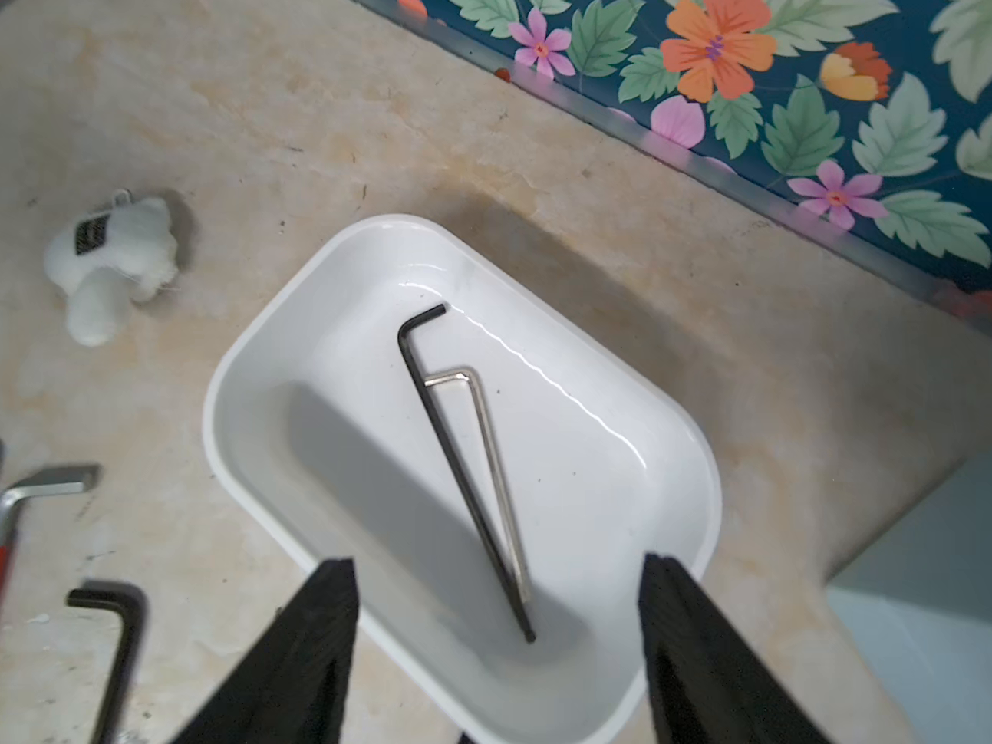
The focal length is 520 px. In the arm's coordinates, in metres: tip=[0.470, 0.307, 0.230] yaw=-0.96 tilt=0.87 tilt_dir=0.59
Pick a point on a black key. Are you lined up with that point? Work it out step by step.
Black key: at (462, 475)
Spot straight below the gripper: (464, 555)
Gap right in the image ≈ -0.001 m
Gap up in the image ≈ 0.039 m
Image right, in the arm's axes = (cos(yaw), sin(yaw)) = (cos(-0.96), sin(-0.96)) = (0.574, -0.819)
Image up, in the arm's axes = (-sin(yaw), cos(yaw)) = (0.819, 0.574)
Move = gap right × image right + gap up × image up = -0.001 × (0.574, -0.819) + 0.039 × (0.819, 0.574) = (0.031, 0.023) m
Target = tip + move = (0.470, 0.307) + (0.031, 0.023) = (0.501, 0.330) m
Distance to move = √(0.031² + 0.023²) = 0.039 m
Lined up (within 0.02 m)? 0.039 ≥ 0.02, so no
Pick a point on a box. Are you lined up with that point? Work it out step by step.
Box: at (235, 370)
Spot straight below the gripper: (464, 555)
Gap right in the image ≈ -0.117 m
Gap up in the image ≈ 0.080 m
Image right, in the arm's axes = (cos(yaw), sin(yaw)) = (cos(-0.96), sin(-0.96)) = (0.574, -0.819)
Image up, in the arm's axes = (-sin(yaw), cos(yaw)) = (0.819, 0.574)
Move = gap right × image right + gap up × image up = -0.117 × (0.574, -0.819) + 0.080 × (0.819, 0.574) = (-0.002, 0.142) m
Target = tip + move = (0.470, 0.307) + (-0.002, 0.142) = (0.468, 0.449) m
Distance to move = √((-0.002)² + 0.142²) = 0.142 m
Lined up (within 0.02 m)? 0.142 ≥ 0.02, so no
